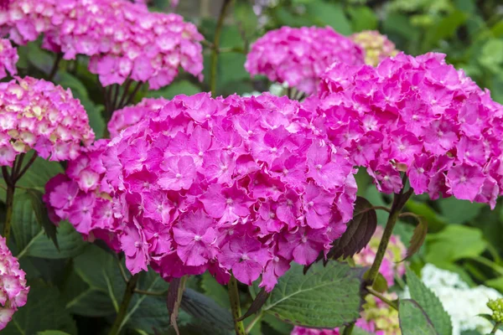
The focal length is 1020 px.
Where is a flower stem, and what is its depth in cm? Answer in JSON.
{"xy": [388, 233], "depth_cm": 67.5}
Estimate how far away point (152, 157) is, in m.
0.581
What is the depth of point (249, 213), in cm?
56.2
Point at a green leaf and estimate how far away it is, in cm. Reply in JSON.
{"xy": [318, 296], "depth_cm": 69.4}
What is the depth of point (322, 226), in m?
0.579
